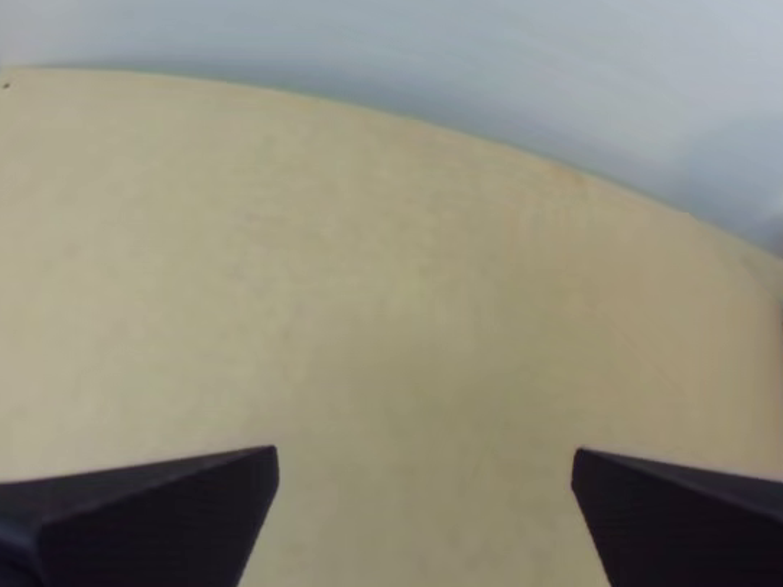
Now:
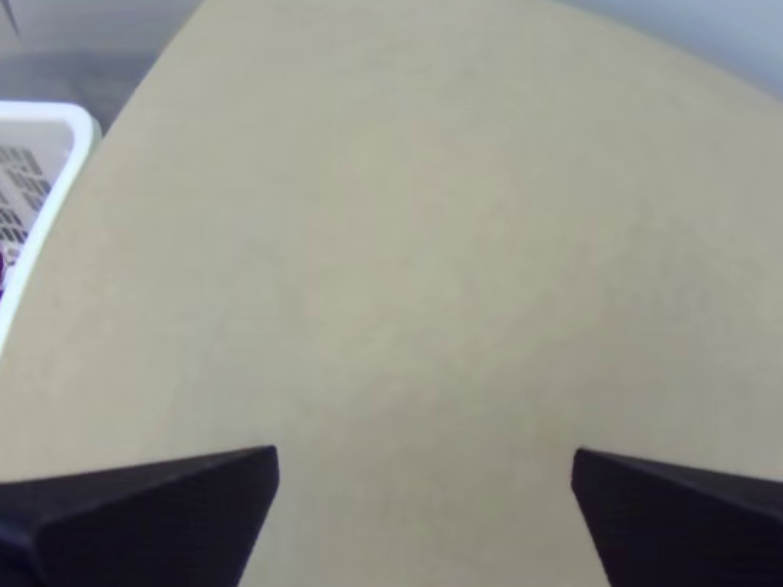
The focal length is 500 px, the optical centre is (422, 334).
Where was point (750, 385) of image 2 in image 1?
[420, 467]
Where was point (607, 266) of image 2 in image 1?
[252, 373]
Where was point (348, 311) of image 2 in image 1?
[38, 440]
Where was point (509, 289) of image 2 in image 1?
[158, 409]
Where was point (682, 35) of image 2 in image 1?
[397, 96]
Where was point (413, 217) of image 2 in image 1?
[83, 350]
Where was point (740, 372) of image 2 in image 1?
[407, 455]
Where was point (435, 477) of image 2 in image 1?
hidden
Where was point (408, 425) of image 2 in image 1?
hidden
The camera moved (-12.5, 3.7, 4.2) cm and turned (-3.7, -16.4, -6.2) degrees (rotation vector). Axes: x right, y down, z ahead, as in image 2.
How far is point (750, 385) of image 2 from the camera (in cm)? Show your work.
In image 1: (420, 467)
Lens distortion: too large to triangulate
Depth ≈ 26.0 cm
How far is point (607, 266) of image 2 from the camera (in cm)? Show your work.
In image 1: (252, 373)
Lens distortion: too large to triangulate
Depth ≈ 27.1 cm
